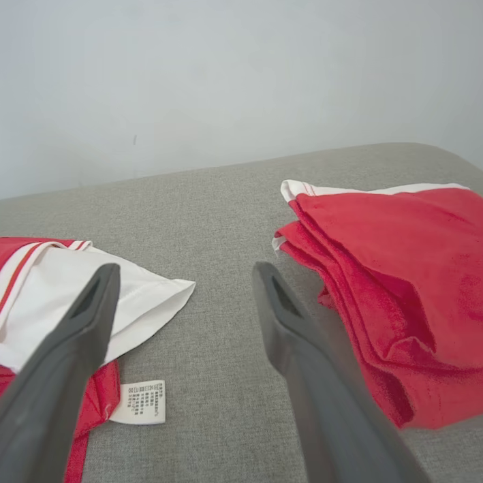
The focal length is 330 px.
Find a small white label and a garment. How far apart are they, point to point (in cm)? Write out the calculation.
Small white label: at (138, 410), depth ≈ 18.5 cm
Garment: at (474, 334), depth ≈ 15.0 cm
Gap in the image plane ≈ 16.9 cm
Depth gap = 18.5 - 15.0 = 3.5 cm
Total distance = √(gap in the image plane² + depth gap²) = √(16.9² + 3.5²) = 17.3 cm
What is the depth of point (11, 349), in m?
0.186
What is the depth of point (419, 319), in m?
0.145
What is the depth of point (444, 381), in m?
0.141
